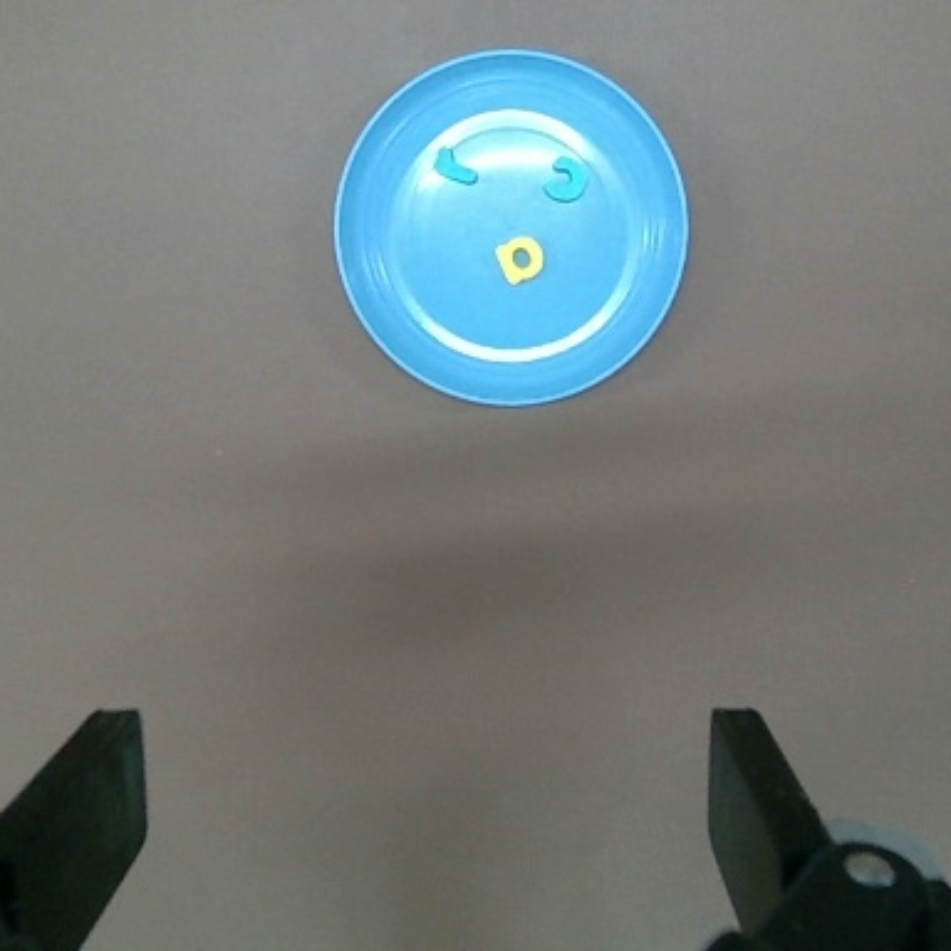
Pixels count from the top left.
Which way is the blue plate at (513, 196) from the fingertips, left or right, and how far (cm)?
right by 2.3 cm

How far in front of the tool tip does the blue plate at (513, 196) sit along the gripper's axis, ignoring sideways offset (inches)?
15.8 in

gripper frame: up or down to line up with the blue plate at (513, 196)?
up

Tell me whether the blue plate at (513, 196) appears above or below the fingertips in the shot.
above

